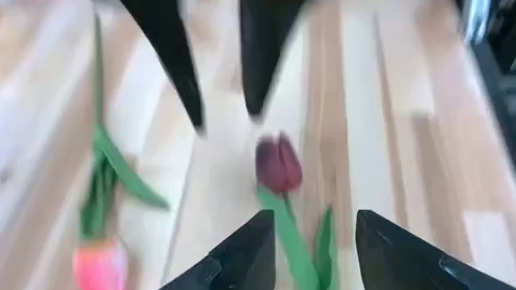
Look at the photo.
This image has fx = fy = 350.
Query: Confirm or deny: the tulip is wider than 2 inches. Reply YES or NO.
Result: NO
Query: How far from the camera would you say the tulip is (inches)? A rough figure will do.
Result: 10
